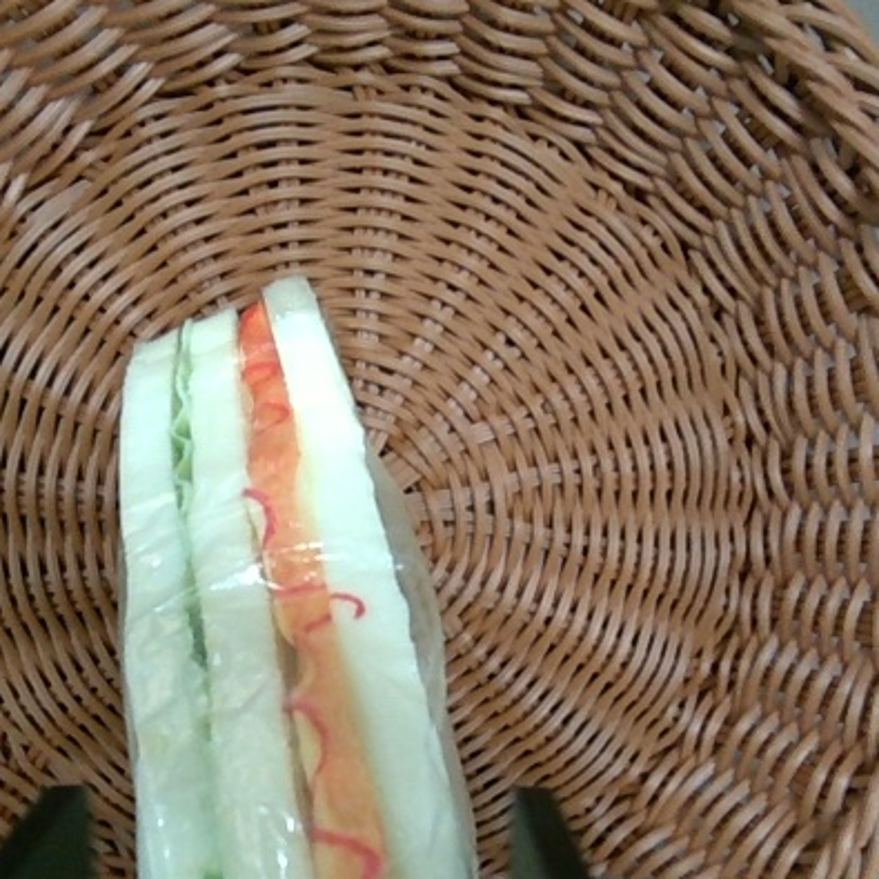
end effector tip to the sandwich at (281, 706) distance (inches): 1.4
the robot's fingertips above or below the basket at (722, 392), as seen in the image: below
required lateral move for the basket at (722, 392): right
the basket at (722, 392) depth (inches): 8.8
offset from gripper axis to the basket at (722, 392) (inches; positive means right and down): 4.1, -3.1
